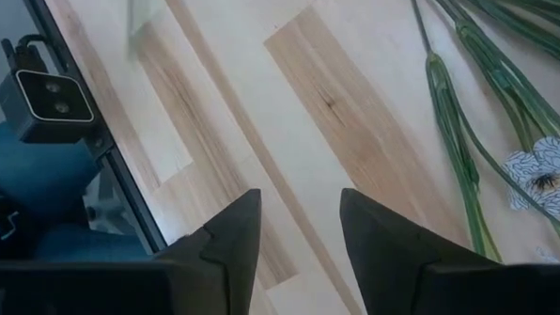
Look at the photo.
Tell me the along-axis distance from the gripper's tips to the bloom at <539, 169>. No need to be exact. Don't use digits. Three centimetres.
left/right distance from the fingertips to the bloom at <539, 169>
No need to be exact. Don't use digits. Right by twelve centimetres.
